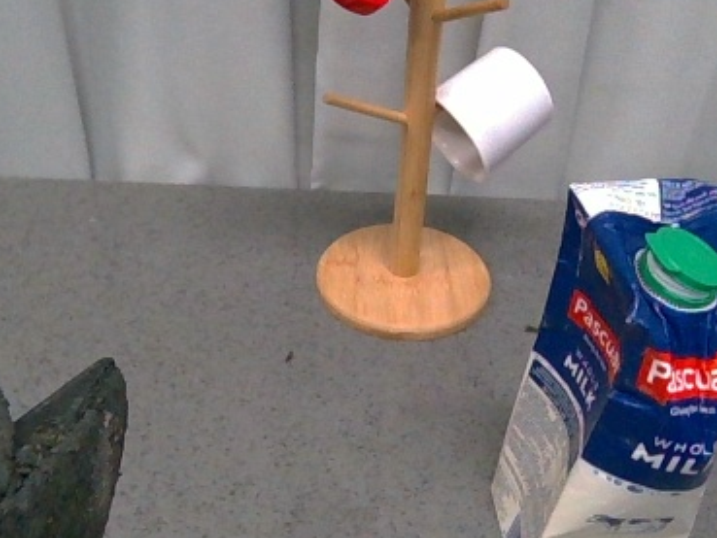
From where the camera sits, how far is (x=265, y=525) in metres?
0.412

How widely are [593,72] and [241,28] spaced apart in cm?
29.5

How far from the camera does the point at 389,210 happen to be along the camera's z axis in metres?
0.678

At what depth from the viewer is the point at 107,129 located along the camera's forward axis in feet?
2.242

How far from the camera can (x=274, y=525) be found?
0.412 m

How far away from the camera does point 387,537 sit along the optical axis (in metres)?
0.410

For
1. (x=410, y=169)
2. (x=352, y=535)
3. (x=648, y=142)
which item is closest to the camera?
(x=352, y=535)

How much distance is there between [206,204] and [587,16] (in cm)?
35.0

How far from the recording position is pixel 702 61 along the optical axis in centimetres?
63.0

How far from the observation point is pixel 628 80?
2.120 feet

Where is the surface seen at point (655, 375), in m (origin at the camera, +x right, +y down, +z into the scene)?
(0.108, 0.039, 0.280)

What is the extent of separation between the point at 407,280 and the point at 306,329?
8.6 centimetres

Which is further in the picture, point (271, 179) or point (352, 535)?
point (271, 179)

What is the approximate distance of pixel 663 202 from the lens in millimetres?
307

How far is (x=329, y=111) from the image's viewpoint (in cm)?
65.9

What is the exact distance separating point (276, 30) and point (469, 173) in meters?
0.203

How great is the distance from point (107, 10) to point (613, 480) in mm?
525

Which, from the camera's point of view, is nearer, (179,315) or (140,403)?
(140,403)

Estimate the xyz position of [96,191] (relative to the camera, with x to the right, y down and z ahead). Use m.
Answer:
(-0.228, -0.068, 0.678)

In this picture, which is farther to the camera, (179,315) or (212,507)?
(179,315)

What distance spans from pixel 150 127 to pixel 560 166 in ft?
1.195

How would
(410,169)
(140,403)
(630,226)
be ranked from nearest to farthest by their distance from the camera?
(630,226)
(140,403)
(410,169)

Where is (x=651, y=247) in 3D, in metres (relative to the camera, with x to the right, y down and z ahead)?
(0.108, -0.008, 0.284)
